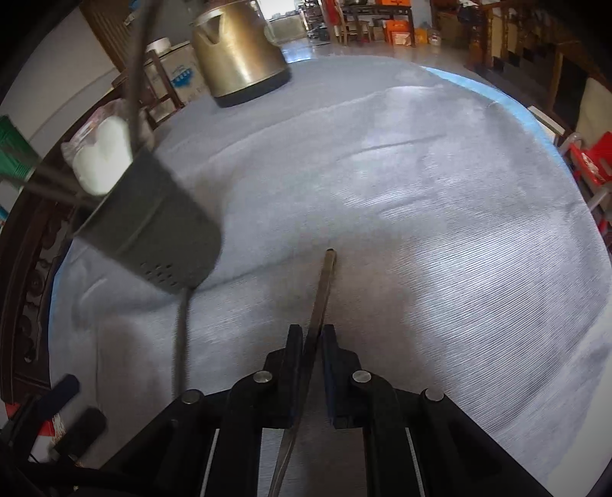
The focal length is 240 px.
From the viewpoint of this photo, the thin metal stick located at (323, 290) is 5 inches away.
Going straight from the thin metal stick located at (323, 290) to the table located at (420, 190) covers 4 inches.
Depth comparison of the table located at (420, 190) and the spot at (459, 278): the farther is the table located at (420, 190).
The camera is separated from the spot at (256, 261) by 6 inches.
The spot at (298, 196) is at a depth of 7 inches.
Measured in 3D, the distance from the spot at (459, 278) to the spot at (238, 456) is 5 inches.
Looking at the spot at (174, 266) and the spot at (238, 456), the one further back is the spot at (174, 266).
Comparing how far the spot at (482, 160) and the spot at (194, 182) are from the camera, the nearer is the spot at (482, 160).
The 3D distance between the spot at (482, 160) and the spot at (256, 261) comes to 8 inches.
